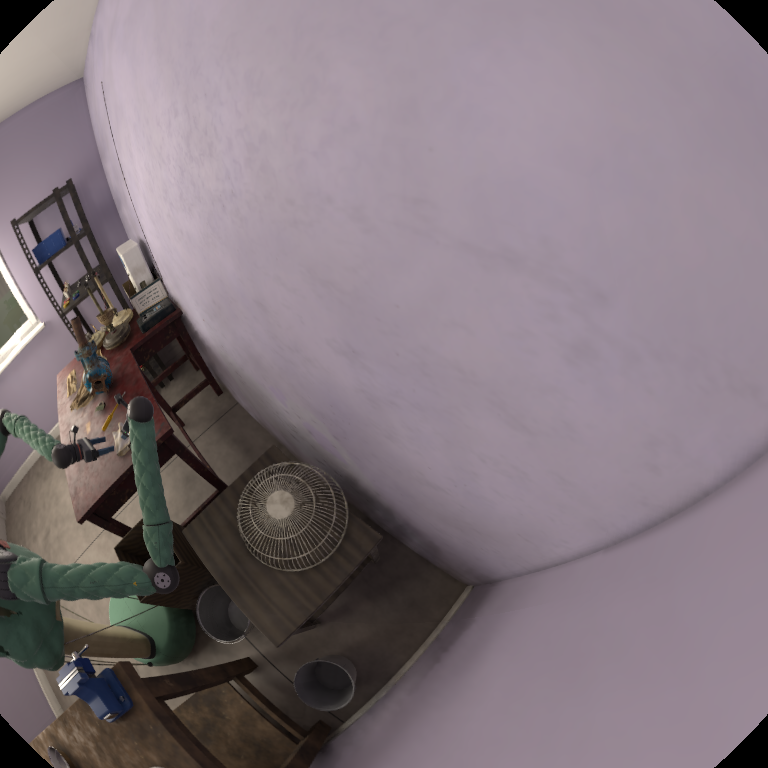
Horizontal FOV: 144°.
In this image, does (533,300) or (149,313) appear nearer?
(533,300)

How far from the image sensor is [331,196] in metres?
0.316

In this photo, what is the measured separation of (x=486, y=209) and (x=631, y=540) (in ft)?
1.635

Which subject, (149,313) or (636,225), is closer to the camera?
(636,225)

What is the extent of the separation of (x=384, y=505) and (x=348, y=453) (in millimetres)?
304

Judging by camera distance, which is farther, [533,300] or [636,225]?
[533,300]

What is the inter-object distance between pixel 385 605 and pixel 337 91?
166.4 centimetres

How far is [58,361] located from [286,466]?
8.634 feet

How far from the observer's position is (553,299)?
233 mm

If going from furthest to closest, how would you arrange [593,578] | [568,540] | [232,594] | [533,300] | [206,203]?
[232,594] > [206,203] > [568,540] > [593,578] > [533,300]

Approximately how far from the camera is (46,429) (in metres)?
1.615

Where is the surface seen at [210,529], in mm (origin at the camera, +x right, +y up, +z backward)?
(-636, -533, -906)

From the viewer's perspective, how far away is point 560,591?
428 millimetres

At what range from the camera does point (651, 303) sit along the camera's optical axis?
169mm

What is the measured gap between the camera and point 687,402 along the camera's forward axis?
0.181 meters

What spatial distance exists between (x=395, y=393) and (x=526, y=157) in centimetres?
40.0

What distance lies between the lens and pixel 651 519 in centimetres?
27.7

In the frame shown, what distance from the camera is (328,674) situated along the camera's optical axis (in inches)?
36.99

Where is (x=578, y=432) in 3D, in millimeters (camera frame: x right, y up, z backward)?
(224, -56, -300)

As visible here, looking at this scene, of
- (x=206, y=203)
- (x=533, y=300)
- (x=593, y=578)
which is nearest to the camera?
(x=533, y=300)

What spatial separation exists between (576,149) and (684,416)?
253mm

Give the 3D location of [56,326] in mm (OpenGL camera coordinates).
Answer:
(-2787, 489, -1479)

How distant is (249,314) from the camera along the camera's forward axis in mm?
740
